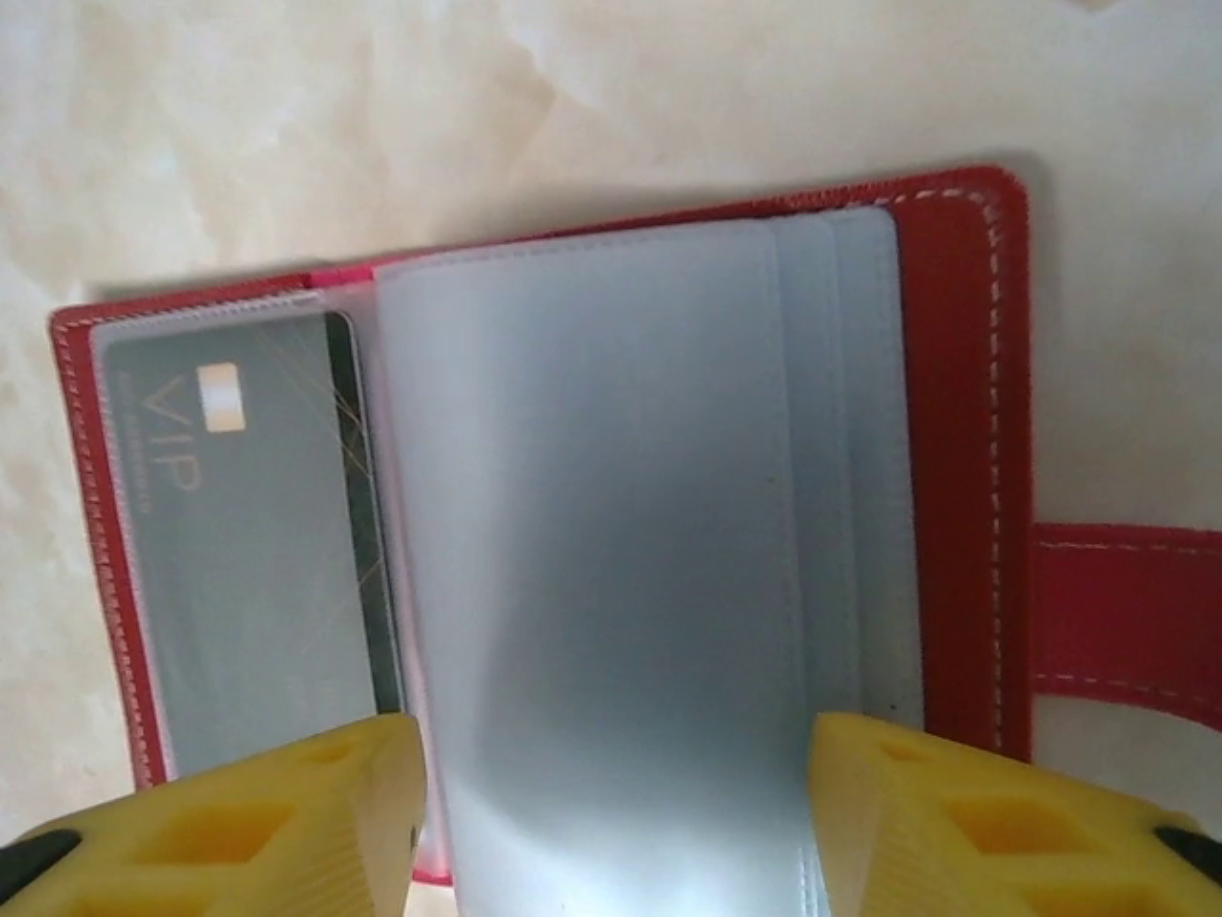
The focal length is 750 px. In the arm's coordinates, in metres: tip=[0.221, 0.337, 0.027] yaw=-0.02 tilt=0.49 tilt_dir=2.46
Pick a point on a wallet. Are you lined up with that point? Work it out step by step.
Wallet: at (634, 495)
Going straight down, the gripper lands at: (630, 732)
Error right in the image ≈ 0.000 m
Error up in the image ≈ 0.031 m
Image right, in the arm's axes = (cos(yaw), sin(yaw)) = (cos(-0.02), sin(-0.02)) = (1.000, -0.020)
Image up, in the arm's axes = (-sin(yaw), cos(yaw)) = (0.020, 1.000)
Move = error right × image right + error up × image up = 0.000 × (1.000, -0.020) + 0.031 × (0.020, 1.000) = (0.001, 0.031) m
Target = tip + move = (0.221, 0.337) + (0.001, 0.031) = (0.222, 0.368) m
Length of the move = √(0.001² + 0.031²) = 0.031 m
Lined up (within 0.02 m)? 0.031 ≥ 0.02, so no
